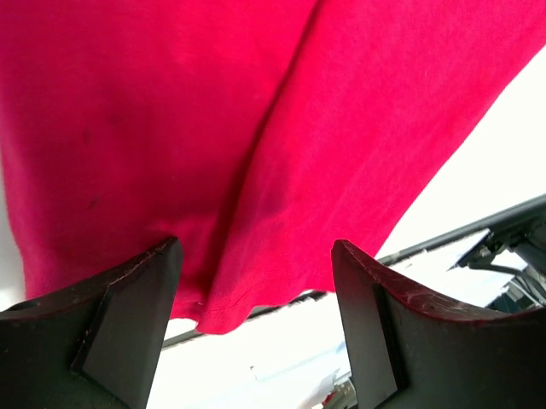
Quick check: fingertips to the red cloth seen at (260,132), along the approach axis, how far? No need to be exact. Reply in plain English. The axial distance from the jaws to the red cloth seen at (260,132) is 2 centimeters.
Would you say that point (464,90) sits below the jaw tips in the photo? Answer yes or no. No.
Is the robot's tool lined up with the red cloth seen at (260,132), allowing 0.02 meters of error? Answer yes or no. no
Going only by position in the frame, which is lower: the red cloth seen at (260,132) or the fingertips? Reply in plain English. In the frame, the fingertips appear lower than the red cloth seen at (260,132).
